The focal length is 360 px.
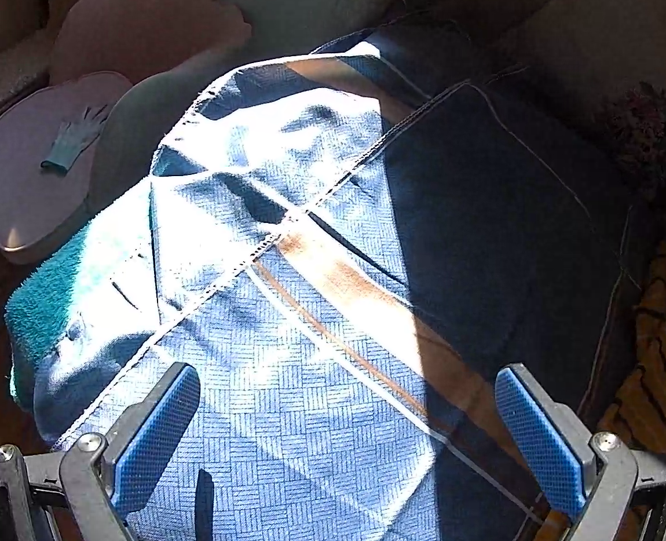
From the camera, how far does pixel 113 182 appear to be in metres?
0.429

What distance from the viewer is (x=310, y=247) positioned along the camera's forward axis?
0.188 meters

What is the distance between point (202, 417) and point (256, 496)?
0.042 metres

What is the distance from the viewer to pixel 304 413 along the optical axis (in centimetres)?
15.3

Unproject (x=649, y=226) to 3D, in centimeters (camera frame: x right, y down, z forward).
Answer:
(36.4, -4.8, 28.8)

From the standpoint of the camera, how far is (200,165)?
188 mm

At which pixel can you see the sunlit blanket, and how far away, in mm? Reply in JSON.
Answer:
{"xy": [292, 421], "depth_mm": 150}

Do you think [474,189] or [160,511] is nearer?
[160,511]

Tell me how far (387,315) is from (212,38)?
0.691m

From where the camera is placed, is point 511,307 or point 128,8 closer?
point 511,307

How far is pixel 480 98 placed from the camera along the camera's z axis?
0.814 feet

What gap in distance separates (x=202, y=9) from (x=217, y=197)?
68.8 cm

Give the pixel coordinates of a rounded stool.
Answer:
(20, 207)

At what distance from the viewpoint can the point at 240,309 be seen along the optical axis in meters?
0.165

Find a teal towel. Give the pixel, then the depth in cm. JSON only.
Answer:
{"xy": [53, 294], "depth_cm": 14.3}

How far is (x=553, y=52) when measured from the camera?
262mm

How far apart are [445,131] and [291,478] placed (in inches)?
9.63

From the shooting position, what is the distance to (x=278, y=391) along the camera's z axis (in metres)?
0.154

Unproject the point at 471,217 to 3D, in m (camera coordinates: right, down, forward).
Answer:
(0.093, -0.035, 0.225)

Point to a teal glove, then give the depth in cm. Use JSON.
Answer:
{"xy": [74, 141], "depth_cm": 49.4}

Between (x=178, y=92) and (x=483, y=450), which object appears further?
(x=178, y=92)
